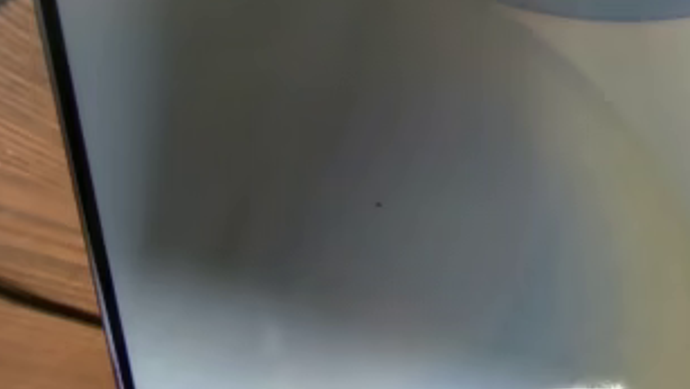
pixel x=502, y=336 distance from lens	8 cm
depth reading for pixel x=129, y=239	8 cm
depth reading for pixel x=522, y=7	6 cm
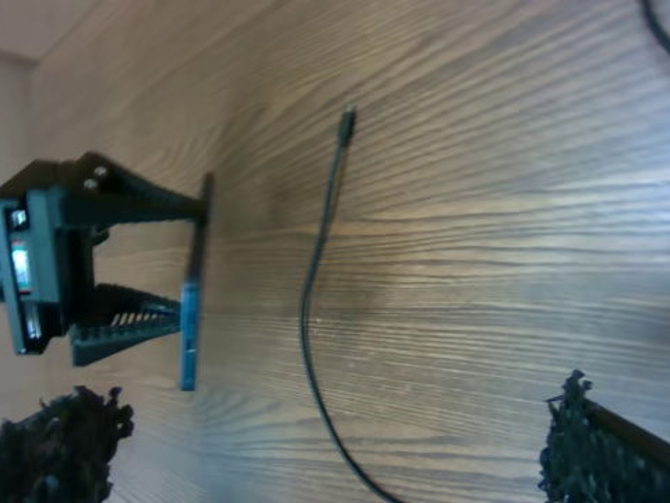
pixel x=528, y=278 distance from lens	28 cm
depth reading for pixel x=659, y=132	24 cm
depth reading for pixel x=94, y=336	27 cm
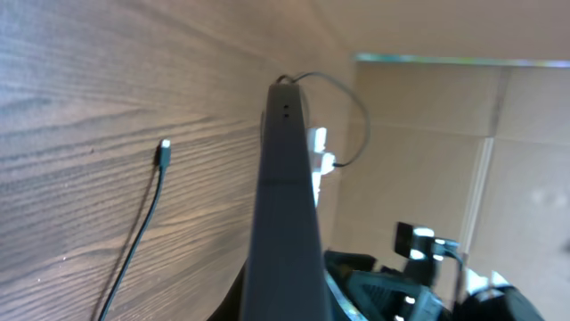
pixel x=353, y=37 distance from lens	81 cm
depth reading for pixel x=28, y=283	21 cm
depth reading for pixel x=52, y=246	22 cm
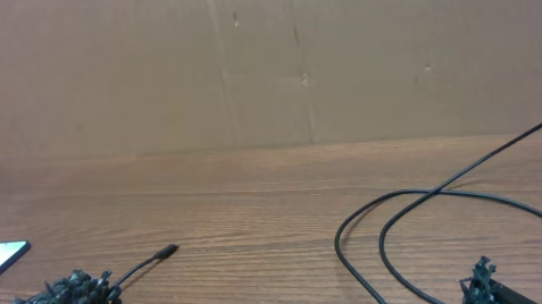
pixel x=539, y=108 distance from lens	52 cm
depth reading for pixel x=226, y=17	62 cm
depth reading for pixel x=401, y=229	40 cm
